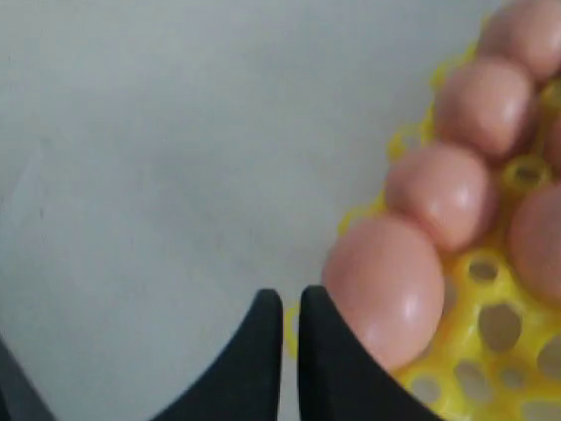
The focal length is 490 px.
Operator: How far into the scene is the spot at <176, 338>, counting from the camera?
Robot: 9.3 inches.
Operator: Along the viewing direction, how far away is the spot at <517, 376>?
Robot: 6.5 inches.
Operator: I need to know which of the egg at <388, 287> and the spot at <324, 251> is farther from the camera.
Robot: The spot at <324, 251>.
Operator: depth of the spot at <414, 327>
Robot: 6.3 inches.
